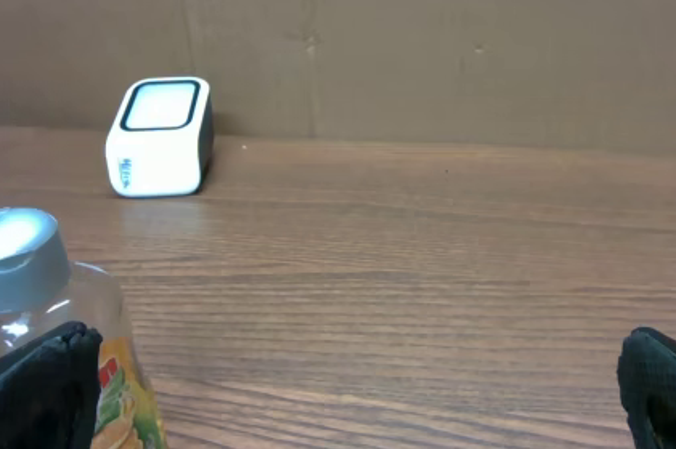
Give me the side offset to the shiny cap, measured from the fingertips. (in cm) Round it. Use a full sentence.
Taken left-right from the claw, the shiny cap is located 12cm to the left.
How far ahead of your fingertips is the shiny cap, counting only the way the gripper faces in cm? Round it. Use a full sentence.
The forward offset of the shiny cap from the gripper's fingertips along the gripper's pointing direction is 7cm.
